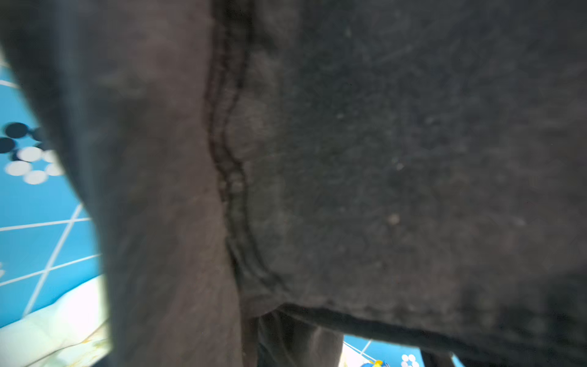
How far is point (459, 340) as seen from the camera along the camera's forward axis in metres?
0.06

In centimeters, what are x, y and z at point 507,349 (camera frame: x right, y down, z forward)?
(5.0, 4.1, 5.1)

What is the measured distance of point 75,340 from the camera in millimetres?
335

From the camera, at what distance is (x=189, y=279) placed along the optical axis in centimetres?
5.6

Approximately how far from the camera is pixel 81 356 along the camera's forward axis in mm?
326

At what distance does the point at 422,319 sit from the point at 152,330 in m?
0.07

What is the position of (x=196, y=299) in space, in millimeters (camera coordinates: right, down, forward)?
(-31, 34, 57)

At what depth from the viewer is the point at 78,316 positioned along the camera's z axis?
0.35 m

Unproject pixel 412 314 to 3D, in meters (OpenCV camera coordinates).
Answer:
(0.031, 0.039, 0.059)

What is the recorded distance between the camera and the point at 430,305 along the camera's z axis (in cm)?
5.7

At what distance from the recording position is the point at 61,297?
368mm

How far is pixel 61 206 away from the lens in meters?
0.34

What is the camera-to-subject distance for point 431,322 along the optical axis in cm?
5.8

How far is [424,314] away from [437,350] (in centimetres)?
1.1
